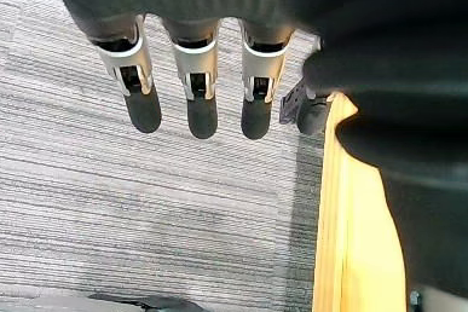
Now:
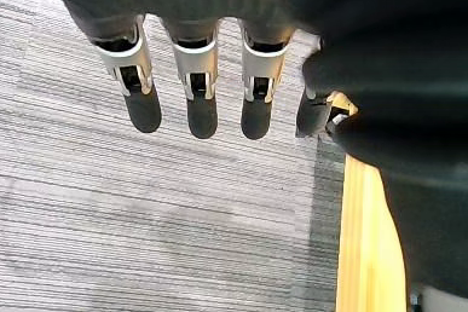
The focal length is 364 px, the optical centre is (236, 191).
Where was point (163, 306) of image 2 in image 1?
[150, 284]
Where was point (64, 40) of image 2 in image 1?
[52, 24]
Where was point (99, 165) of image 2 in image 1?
[87, 146]
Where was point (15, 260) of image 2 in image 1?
[2, 238]
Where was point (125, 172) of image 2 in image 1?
[112, 154]
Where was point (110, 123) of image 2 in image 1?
[98, 106]
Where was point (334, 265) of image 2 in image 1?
[315, 246]
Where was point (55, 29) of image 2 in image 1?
[42, 13]
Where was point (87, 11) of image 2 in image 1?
on the gripper
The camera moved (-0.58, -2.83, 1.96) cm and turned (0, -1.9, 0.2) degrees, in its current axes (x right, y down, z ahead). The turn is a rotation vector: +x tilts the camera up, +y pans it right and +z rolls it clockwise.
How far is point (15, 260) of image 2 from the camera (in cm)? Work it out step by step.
In image 1: (2, 238)
Lens distortion: small
Corrected for the turn = (2, 238) rotated by (0, 1.9, -0.2) degrees = (19, 238)
Shift in y = 238 - 260 = -22 px
Pixels from centre = 238 - 191 = 47 px
Depth = (focal length * move down - pixels from centre * move ahead) / shift = (364 * (-2.83) - 47 * 1.96) / (-22) = (-1030.12 - 92.12) / (-22) = -1122.24 / (-22) = 51.0 cm
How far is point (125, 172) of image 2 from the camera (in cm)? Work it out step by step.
In image 1: (112, 154)
Lens distortion: small
Corrected for the turn = (112, 154) rotated by (0, 1.9, -0.2) degrees = (125, 155)
Shift in y = 155 - 172 = -17 px
Pixels from centre = 155 - 191 = -36 px
Depth = (focal length * move down - pixels from centre * move ahead) / shift = (364 * (-2.83) - (-36) * 1.96) / (-17) = (-1030.12 - (-70.56)) / (-17) = -959.56 / (-17) = 56.4 cm
